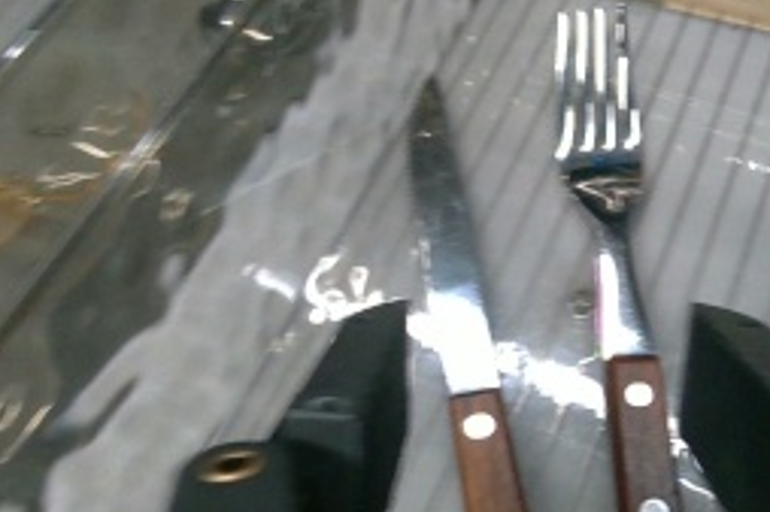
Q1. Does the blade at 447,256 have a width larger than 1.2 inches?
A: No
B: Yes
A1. A

